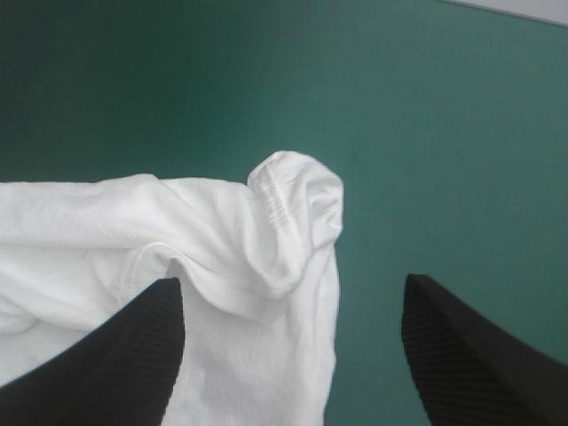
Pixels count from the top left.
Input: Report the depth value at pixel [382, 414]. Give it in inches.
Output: approximately 12.2 inches
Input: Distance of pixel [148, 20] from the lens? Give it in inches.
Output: approximately 15.8 inches
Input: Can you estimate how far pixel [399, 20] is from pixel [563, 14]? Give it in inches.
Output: approximately 5.9 inches
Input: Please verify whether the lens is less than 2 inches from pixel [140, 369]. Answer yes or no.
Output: no
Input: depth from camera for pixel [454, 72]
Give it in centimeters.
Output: approximately 39.1 centimeters
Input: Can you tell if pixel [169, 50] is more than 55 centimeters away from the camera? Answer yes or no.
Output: no
